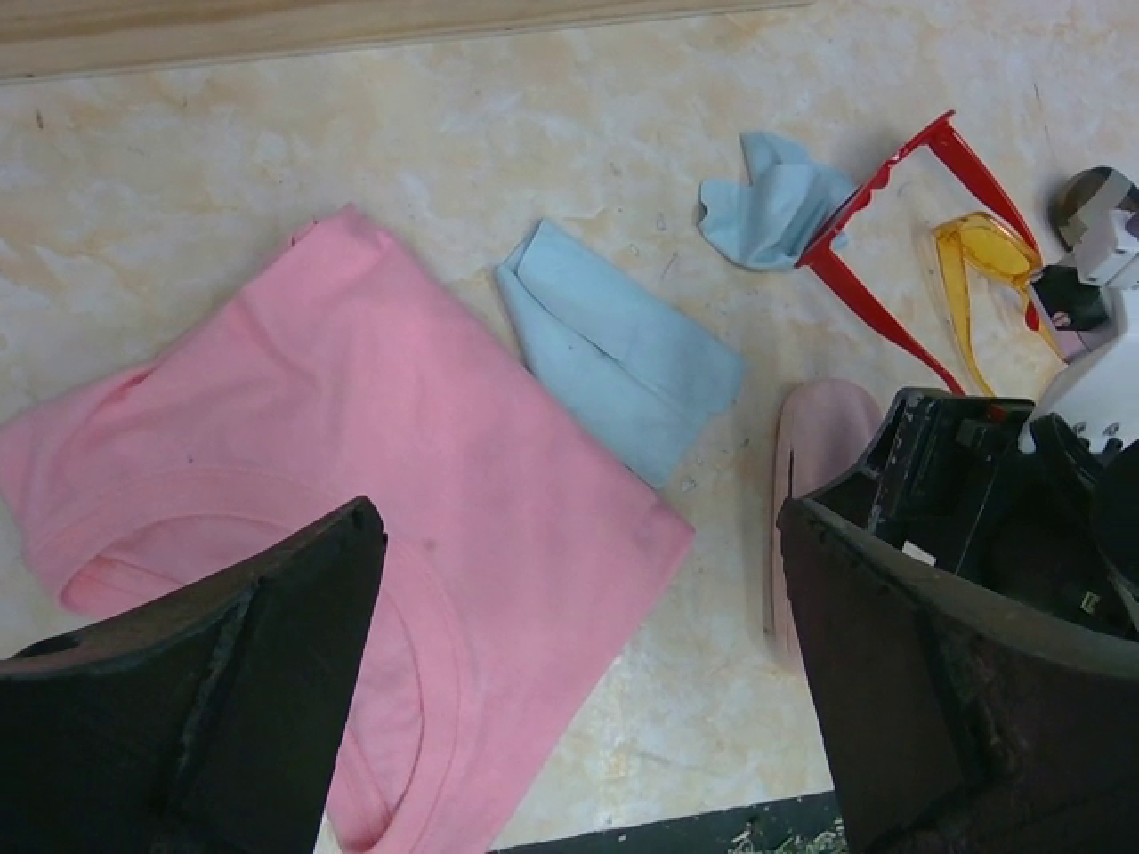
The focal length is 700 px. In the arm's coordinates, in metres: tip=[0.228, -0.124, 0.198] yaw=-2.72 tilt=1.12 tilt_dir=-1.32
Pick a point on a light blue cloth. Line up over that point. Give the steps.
Light blue cloth: pixel (627, 363)
Where the gripper would land: (458, 551)
Gap right in the image ~ 0.087 m
Gap up in the image ~ 0.098 m
Image right, in the arm's axes = (cos(yaw), sin(yaw)) = (cos(-2.72), sin(-2.72)) = (-0.912, -0.409)
Image up, in the arm's axes = (-sin(yaw), cos(yaw)) = (0.409, -0.912)
Move = gap right * image right + gap up * image up = 0.087 * (-0.912, -0.409) + 0.098 * (0.409, -0.912) = (-0.039, -0.125) m
New position = tip + move = (0.228, -0.124) + (-0.039, -0.125) = (0.189, -0.249) m
Length of the move = sqrt((-0.039)**2 + (-0.125)**2) = 0.131 m
Lined up to begin with (within 0.02 m)? 0.131 >= 0.02, so no
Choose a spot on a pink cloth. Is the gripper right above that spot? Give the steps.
Pink cloth: pixel (342, 381)
Where the gripper would land: (458, 551)
Gap right in the image ~ -0.053 m
Gap up in the image ~ 0.068 m
Image right, in the arm's axes = (cos(yaw), sin(yaw)) = (cos(-2.72), sin(-2.72)) = (-0.912, -0.409)
Image up, in the arm's axes = (-sin(yaw), cos(yaw)) = (0.409, -0.912)
Move = gap right * image right + gap up * image up = -0.053 * (-0.912, -0.409) + 0.068 * (0.409, -0.912) = (0.076, -0.040) m
New position = tip + move = (0.228, -0.124) + (0.076, -0.040) = (0.304, -0.164) m
Length of the move = sqrt(0.076**2 + (-0.040)**2) = 0.086 m
Lined up (within 0.02 m)? 0.086 >= 0.02, so no
